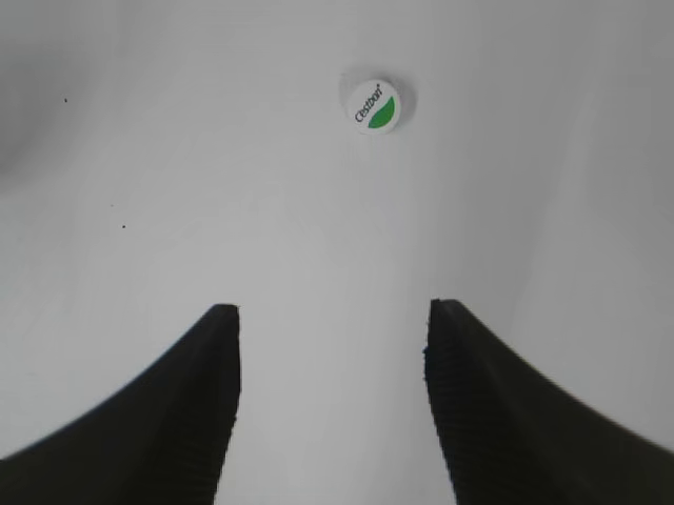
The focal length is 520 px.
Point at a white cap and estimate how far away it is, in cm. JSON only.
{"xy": [373, 107], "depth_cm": 28.1}
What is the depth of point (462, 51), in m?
0.287
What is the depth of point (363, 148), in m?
0.298
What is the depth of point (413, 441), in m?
0.323
